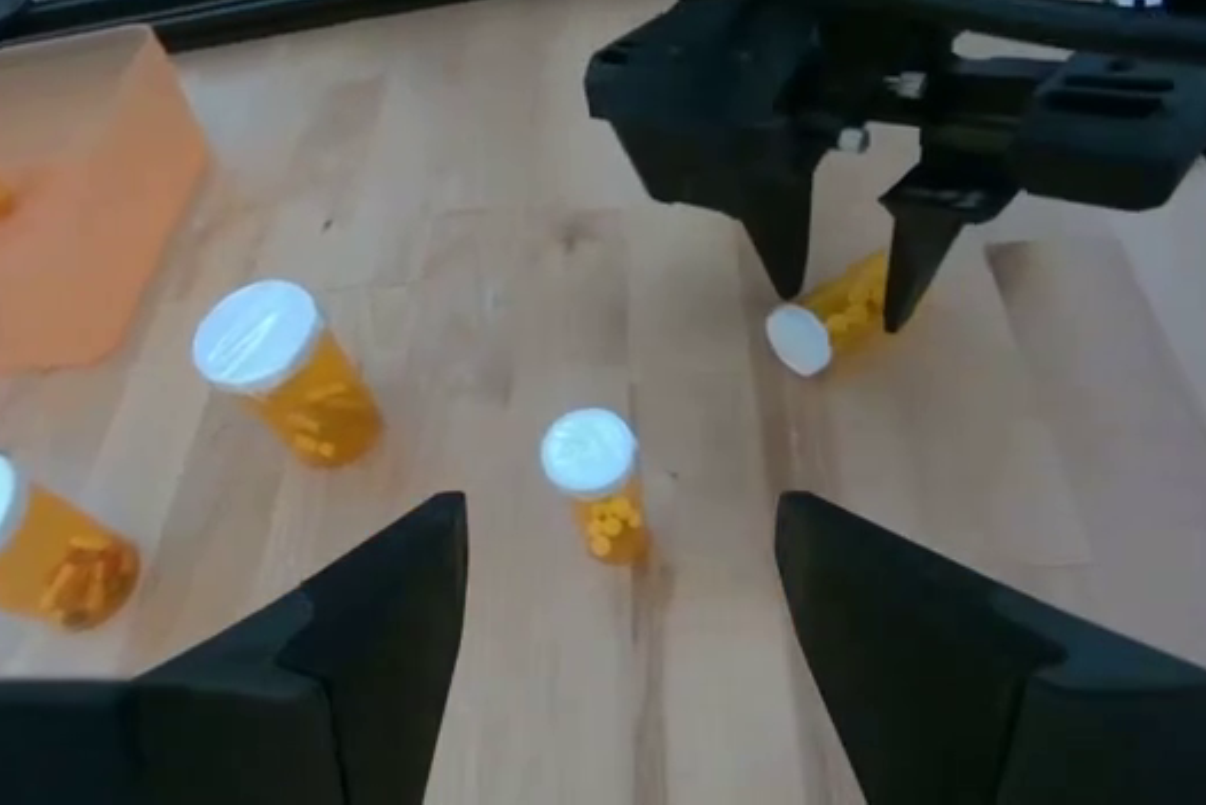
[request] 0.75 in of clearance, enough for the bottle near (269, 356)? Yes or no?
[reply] No
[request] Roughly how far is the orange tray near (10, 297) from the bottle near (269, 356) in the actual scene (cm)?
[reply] 15.6 cm
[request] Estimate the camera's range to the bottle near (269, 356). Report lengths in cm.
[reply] 24.4 cm
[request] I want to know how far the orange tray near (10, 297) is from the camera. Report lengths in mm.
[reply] 312 mm
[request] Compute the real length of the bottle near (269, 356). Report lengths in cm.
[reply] 7.7 cm
